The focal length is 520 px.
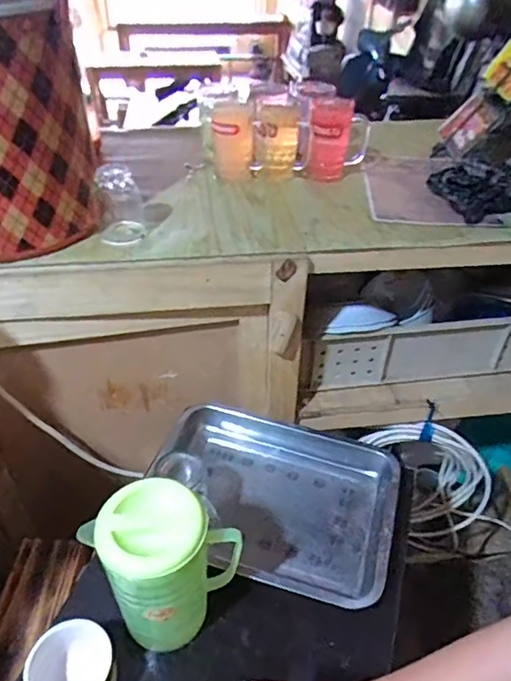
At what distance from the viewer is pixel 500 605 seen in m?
1.401

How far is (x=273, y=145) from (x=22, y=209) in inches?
18.26

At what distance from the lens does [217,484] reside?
2.593 feet

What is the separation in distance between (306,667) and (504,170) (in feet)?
2.947

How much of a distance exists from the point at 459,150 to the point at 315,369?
55.4 centimetres

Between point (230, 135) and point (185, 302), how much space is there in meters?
0.329

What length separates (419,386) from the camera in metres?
1.025

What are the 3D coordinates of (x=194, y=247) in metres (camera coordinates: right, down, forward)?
(-0.089, -0.135, 0.766)

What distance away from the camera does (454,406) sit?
1.048m

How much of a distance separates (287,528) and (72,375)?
42.3 centimetres

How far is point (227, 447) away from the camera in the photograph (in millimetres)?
847

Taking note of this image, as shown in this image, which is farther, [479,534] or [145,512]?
[479,534]

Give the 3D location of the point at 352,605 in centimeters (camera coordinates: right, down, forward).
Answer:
(11.7, 31.8, 63.1)

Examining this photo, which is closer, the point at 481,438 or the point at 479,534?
the point at 479,534

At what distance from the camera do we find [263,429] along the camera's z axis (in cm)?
86.6

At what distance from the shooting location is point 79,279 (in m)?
0.737

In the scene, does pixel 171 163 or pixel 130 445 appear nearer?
pixel 130 445

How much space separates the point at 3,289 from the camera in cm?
72.6

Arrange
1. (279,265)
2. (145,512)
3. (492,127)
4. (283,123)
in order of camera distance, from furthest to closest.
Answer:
(492,127) > (283,123) > (279,265) > (145,512)

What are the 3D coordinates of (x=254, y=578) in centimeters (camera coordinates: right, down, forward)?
(-0.1, 29.6, 65.1)

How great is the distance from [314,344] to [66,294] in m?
0.425

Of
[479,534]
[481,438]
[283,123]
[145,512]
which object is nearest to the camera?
[145,512]

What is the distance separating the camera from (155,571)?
0.495m
